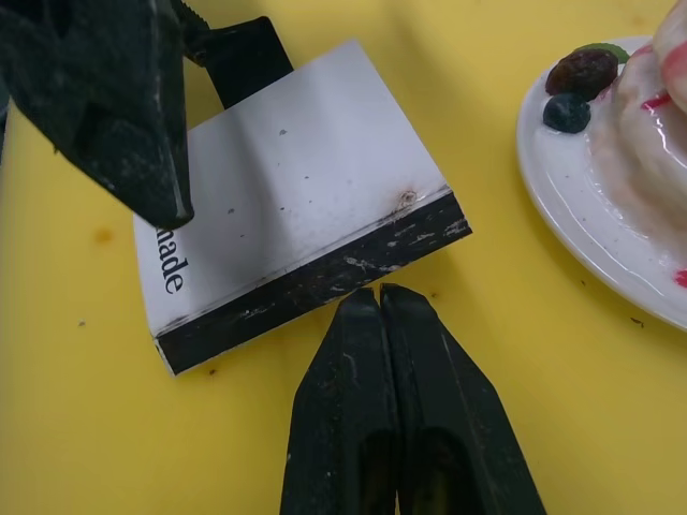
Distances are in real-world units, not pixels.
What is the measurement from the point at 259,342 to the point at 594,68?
133 millimetres

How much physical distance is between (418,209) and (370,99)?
0.038 metres

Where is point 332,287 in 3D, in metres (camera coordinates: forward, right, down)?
(0.105, -0.002, 0.008)

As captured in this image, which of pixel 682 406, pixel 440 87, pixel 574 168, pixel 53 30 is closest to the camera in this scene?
pixel 53 30

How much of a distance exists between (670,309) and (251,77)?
146 mm

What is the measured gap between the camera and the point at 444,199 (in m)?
0.099

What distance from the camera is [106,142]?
63 mm

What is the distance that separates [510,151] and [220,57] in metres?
0.110

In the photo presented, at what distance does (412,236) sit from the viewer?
101 millimetres

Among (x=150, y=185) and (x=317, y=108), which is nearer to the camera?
(x=150, y=185)

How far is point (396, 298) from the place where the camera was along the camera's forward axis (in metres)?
0.089

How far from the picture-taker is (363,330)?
7.4 centimetres

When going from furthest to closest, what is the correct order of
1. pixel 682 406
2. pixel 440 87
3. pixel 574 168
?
1. pixel 440 87
2. pixel 574 168
3. pixel 682 406

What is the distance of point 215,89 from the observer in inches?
6.21

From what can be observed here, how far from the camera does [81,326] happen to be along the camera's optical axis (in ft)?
0.383

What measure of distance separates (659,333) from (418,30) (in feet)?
0.474

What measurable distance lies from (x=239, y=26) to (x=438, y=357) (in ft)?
0.489

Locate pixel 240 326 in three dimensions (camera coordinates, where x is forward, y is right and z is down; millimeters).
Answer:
(105, -25, 18)

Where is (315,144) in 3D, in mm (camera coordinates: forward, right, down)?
(116, -7, -31)

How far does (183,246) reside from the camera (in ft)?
0.376

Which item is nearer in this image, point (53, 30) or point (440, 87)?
point (53, 30)

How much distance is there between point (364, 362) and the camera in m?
0.067

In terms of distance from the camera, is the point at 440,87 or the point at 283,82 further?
the point at 440,87
